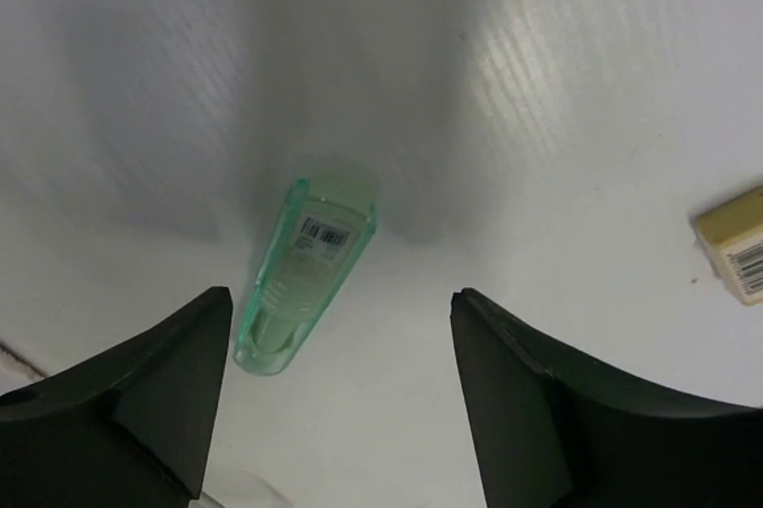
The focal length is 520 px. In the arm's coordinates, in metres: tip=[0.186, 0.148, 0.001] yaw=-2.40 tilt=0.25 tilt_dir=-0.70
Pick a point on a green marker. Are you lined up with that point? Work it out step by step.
Green marker: at (303, 269)
Where the gripper would land: (341, 267)
Error right in the image: about -0.011 m
Error up in the image: about 0.000 m
Image right, in the arm's axes = (cos(yaw), sin(yaw)) = (cos(-2.40), sin(-2.40)) = (-0.737, -0.675)
Image up, in the arm's axes = (-sin(yaw), cos(yaw)) = (0.675, -0.737)
Move = error right * image right + error up * image up = -0.011 * (-0.737, -0.675) + 0.000 * (0.675, -0.737) = (0.008, 0.007) m
Target = tip + move = (0.186, 0.148) + (0.008, 0.007) = (0.194, 0.155) m
Length of the move = sqrt(0.008^2 + 0.007^2) = 0.011 m
Lined up (within 0.02 m)? 0.011 < 0.02, so yes
